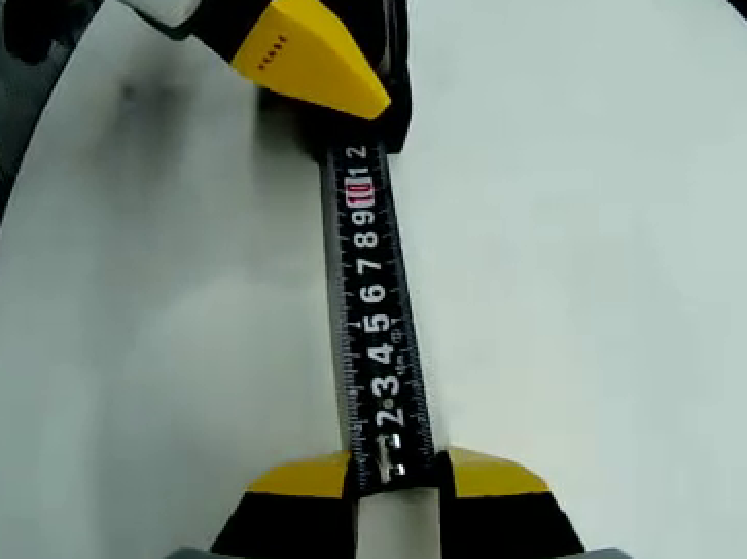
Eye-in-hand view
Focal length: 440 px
I'm about to grab the tape measure. How wide is it? Report lengths in cm. Don't use digits.

Two centimetres.

